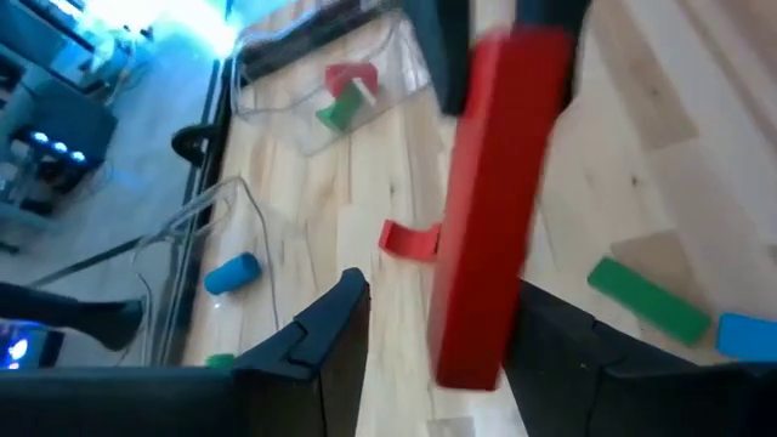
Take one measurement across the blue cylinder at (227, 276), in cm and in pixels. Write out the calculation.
Real size: about 7.0 cm
Opposite edges: (205, 288), (257, 262)
Size in pixels = sqrt((257 - 205)^2 + (288 - 262)^2) = 58 px
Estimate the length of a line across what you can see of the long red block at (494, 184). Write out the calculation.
Real size: about 7.5 cm
Opposite edges: (450, 386), (528, 29)
Size in pixels = sqrt((528 - 450)^2 + (386 - 29)^2) = 365 px
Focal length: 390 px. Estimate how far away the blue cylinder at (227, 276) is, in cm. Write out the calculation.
Distance from the camera = focal length * real size / size in pixels = 390 * 7.0 / 58 = 47.1 cm
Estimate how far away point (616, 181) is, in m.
0.331
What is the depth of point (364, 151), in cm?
49.0
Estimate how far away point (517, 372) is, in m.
0.087
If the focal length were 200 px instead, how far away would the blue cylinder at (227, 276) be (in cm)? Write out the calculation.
Distance from the camera = focal length * real size / size in pixels = 200 * 7.0 / 58 = 24.1 cm
